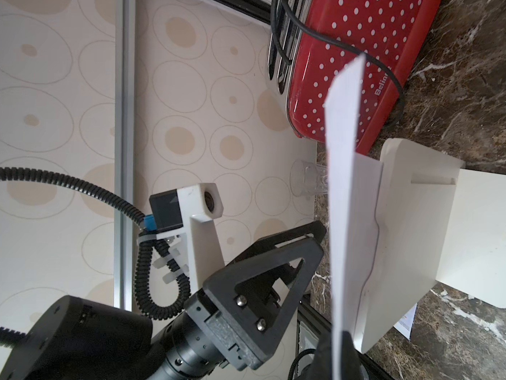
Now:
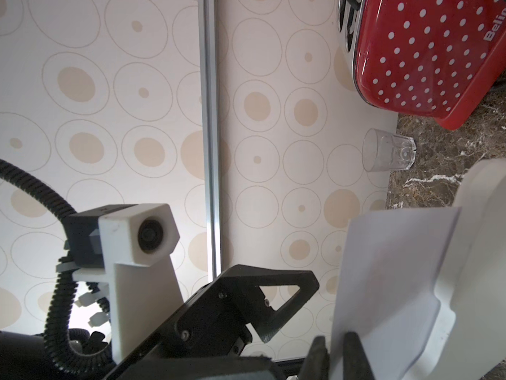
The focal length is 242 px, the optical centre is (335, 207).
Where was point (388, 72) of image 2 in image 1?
[314, 110]
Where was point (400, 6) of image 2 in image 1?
[321, 66]
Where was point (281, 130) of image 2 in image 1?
[207, 164]
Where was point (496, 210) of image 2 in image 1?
[400, 163]
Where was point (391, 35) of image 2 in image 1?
[315, 84]
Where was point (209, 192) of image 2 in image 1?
[119, 230]
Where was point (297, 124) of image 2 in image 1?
[223, 158]
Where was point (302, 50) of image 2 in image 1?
[227, 93]
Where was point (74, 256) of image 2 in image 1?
moved
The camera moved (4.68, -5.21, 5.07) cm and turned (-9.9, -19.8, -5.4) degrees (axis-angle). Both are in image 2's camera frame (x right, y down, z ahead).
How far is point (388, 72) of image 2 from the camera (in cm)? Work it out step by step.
Match in image 1: (314, 110)
Lens distortion: small, but non-square pixels can throw off triangulation
Depth by eye ≈ 28.7 cm
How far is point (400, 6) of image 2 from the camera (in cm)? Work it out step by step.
Match in image 1: (321, 66)
Lens distortion: small, but non-square pixels can throw off triangulation
Depth by eye ≈ 23.8 cm
